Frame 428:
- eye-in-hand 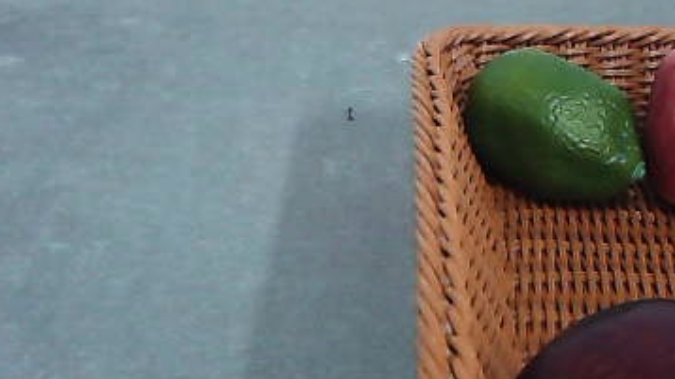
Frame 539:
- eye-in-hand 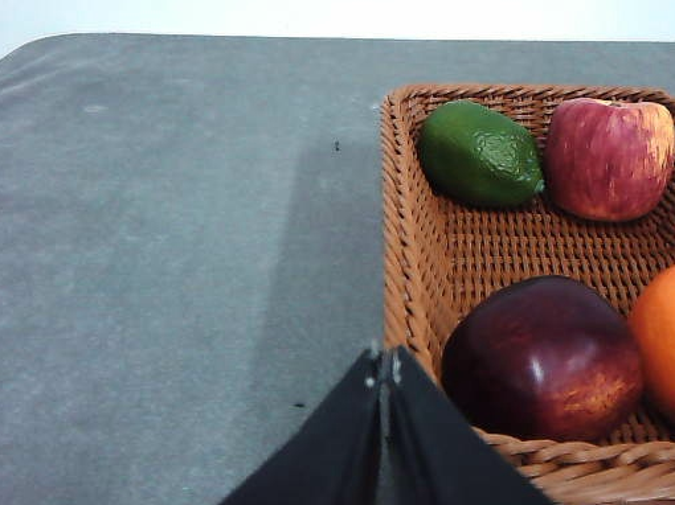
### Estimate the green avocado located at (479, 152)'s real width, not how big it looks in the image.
approx. 6 centimeters

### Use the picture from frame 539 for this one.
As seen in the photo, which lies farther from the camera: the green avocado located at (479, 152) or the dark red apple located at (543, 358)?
the green avocado

